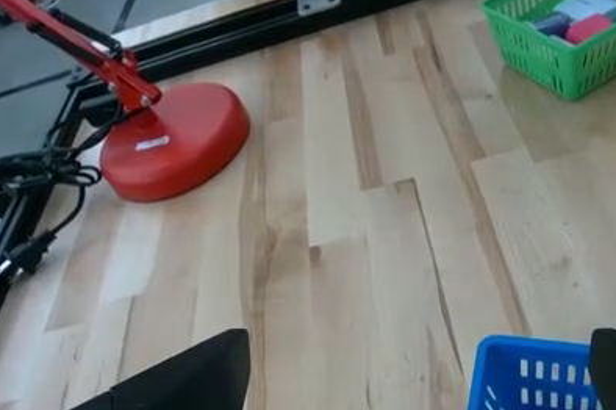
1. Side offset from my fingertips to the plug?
left 31.0cm
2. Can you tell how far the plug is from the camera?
42.7cm
